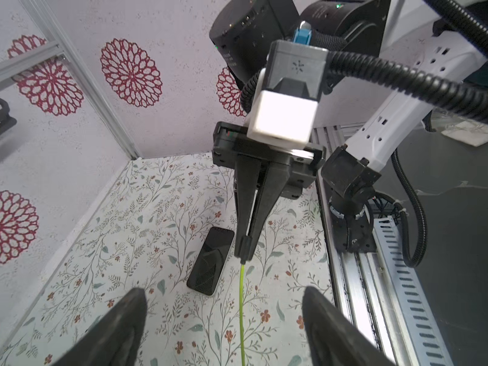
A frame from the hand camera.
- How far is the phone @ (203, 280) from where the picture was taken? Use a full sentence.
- The estimated depth of the phone from the camera is 17.3 inches.
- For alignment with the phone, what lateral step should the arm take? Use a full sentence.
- The lateral move that lines the hand up with the phone is 2.2 inches left.
